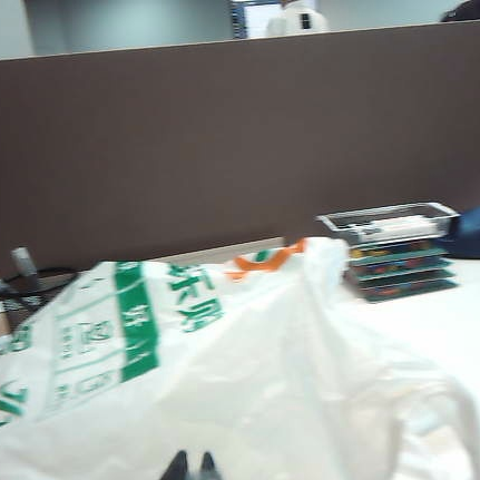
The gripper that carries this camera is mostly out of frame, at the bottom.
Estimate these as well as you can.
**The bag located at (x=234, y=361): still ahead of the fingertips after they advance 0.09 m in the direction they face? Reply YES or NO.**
YES

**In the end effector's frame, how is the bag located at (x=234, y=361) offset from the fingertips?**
right by 0.004 m, down by 0.090 m, forward by 0.141 m

